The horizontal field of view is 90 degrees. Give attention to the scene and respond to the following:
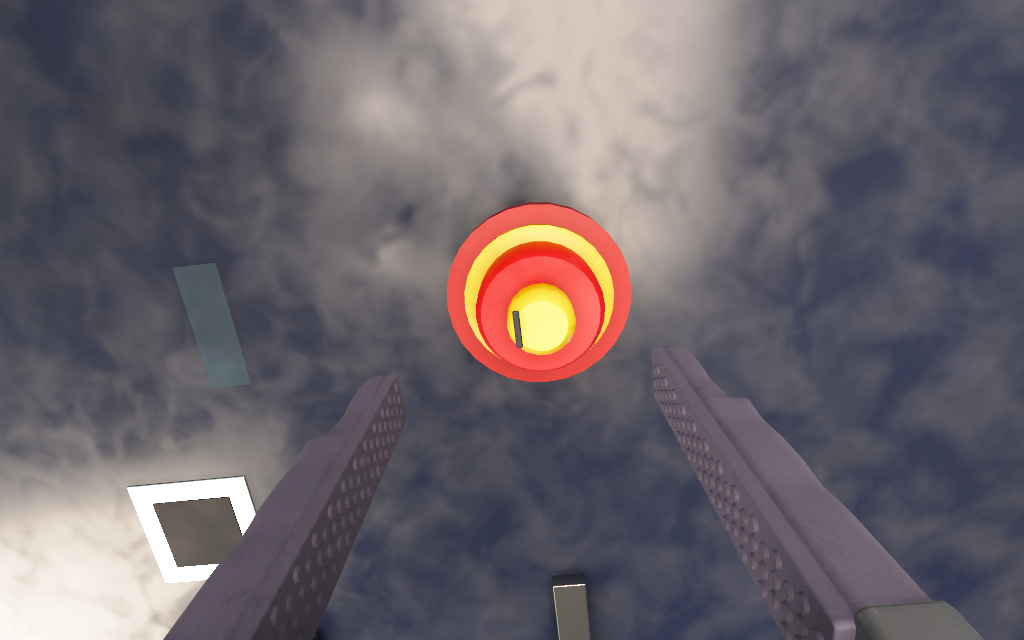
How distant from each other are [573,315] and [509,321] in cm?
2.9

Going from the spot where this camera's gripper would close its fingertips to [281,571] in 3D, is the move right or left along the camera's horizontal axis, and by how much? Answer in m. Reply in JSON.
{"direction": "left", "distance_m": 0.044}

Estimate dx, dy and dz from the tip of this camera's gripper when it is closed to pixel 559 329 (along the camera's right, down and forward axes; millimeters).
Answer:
(17, -17, 67)

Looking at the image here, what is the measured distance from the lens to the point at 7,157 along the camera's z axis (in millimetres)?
273

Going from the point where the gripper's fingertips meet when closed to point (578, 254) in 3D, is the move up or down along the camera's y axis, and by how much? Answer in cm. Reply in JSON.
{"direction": "up", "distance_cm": 5.5}

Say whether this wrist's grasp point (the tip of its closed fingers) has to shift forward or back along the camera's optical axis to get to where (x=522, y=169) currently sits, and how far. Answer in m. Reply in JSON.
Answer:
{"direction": "forward", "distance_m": 0.103}

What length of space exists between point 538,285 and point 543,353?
0.032 m

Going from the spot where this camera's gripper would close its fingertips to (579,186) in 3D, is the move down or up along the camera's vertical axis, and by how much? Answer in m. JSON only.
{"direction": "up", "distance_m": 0.092}

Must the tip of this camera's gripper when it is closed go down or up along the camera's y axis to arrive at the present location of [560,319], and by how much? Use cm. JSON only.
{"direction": "up", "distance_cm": 2.1}

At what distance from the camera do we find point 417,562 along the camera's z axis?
35.1cm

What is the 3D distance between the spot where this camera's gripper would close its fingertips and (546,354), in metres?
0.090

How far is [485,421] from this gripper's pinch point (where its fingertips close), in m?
0.157

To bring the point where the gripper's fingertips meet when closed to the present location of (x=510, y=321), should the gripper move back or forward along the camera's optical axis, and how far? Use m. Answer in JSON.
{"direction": "forward", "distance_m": 0.069}

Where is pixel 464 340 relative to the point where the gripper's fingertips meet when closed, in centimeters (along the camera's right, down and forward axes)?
(-3.1, -0.9, 12.1)

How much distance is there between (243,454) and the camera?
327 mm

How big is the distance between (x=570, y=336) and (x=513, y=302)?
0.101 feet

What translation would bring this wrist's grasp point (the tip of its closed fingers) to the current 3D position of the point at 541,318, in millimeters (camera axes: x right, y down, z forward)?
(9, -22, 65)

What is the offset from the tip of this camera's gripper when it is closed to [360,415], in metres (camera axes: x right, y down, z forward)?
(-0.046, 0.005, -0.027)

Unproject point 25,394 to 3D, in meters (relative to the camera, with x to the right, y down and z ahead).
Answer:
(-0.300, 0.046, 0.317)

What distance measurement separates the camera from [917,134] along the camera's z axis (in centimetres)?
26.1
